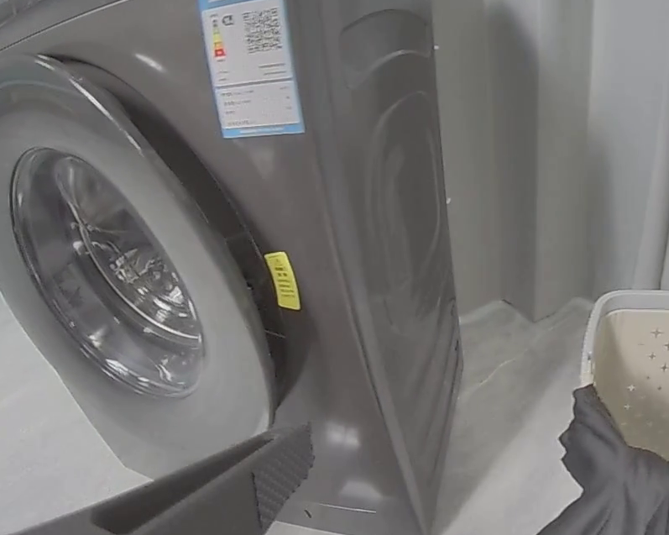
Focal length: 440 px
the point at (185, 97) distance from viewpoint: 32 centimeters
the point at (264, 18) depth from viewpoint: 26 centimeters
est. distance the point at (527, 416) to the point at (523, 93): 59 centimeters
the point at (573, 257) range from camera: 86 centimeters
camera depth of the point at (523, 93): 69 centimeters
